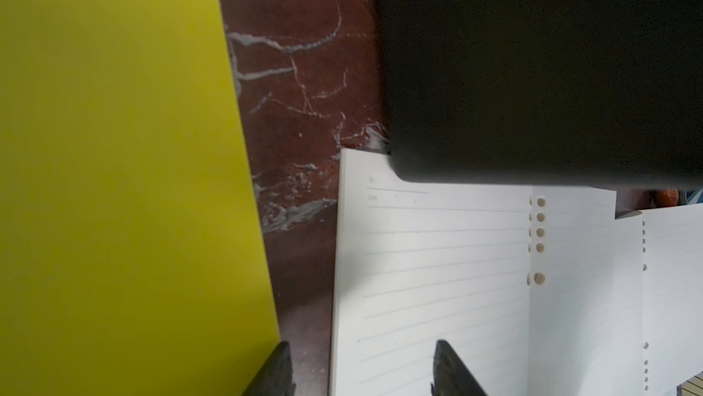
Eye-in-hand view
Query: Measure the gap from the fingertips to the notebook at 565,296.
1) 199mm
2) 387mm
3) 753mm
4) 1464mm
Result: 1) 199mm
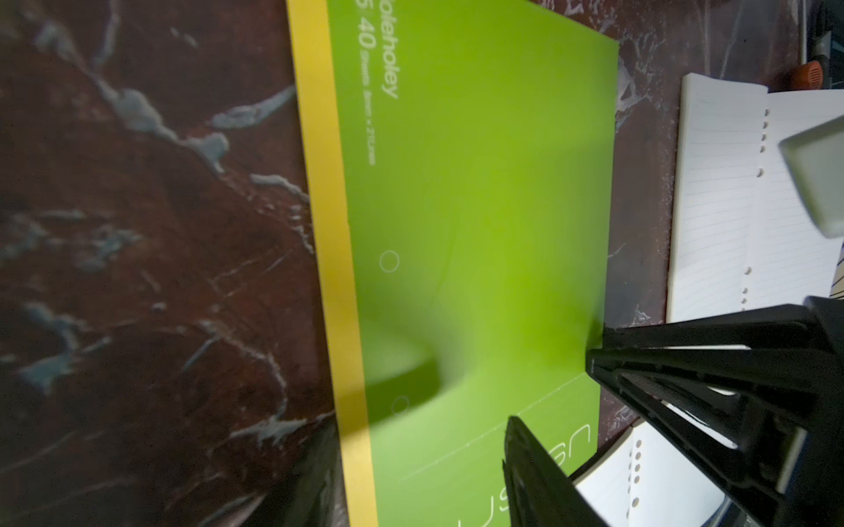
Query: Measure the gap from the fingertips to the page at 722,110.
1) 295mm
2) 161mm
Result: 1) 295mm
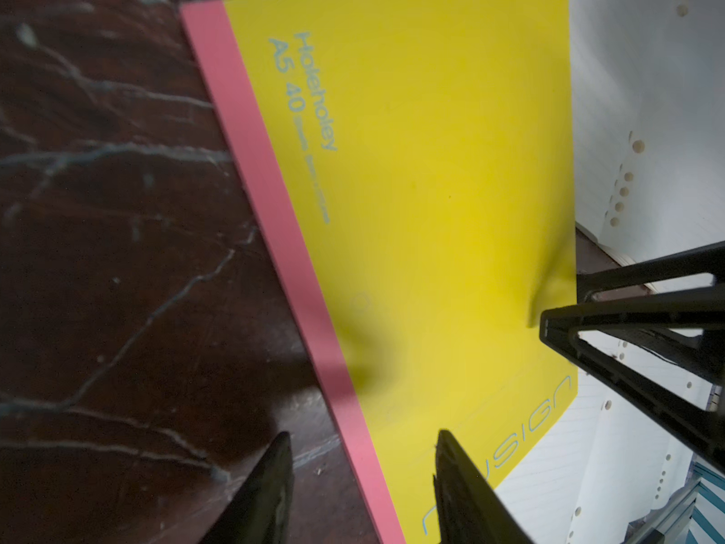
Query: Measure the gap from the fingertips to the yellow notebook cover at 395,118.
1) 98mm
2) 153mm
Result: 1) 98mm
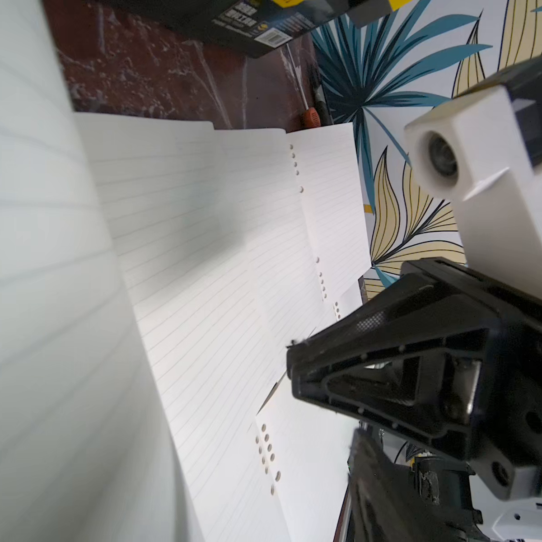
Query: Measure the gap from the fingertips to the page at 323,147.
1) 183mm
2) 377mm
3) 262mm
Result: 2) 377mm
